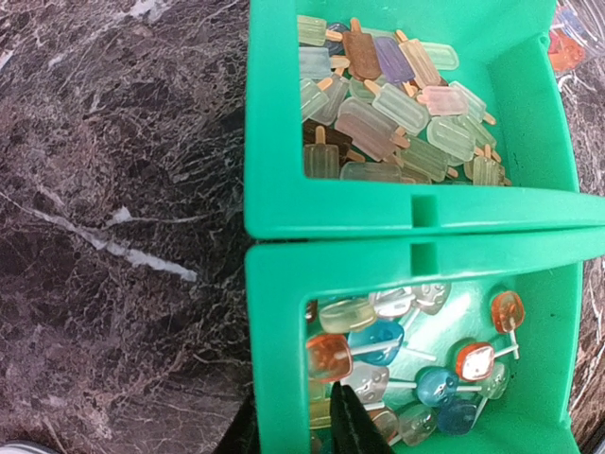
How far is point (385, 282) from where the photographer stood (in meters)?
0.061

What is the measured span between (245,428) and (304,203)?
0.179 ft

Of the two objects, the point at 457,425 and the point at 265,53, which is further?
the point at 457,425

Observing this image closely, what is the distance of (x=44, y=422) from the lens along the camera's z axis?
0.109m

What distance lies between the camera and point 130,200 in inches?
4.94

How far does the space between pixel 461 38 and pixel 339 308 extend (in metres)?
0.160

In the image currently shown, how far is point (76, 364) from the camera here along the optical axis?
0.116m

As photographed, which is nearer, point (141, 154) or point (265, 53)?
point (265, 53)

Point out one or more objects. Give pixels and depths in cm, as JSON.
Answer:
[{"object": "candies", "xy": [397, 104], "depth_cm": 13.9}]

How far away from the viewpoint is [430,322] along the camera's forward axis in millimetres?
144

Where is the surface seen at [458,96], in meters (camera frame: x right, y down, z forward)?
(0.086, -0.069, 0.147)

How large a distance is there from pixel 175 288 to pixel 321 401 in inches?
3.06

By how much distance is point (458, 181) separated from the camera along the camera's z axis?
14.8cm

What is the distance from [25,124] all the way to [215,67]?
0.100 metres

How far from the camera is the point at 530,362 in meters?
0.139

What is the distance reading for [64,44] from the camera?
0.393 feet

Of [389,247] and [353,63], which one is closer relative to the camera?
[389,247]

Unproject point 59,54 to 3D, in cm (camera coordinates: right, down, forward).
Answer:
(-12.1, -8.9, 11.9)
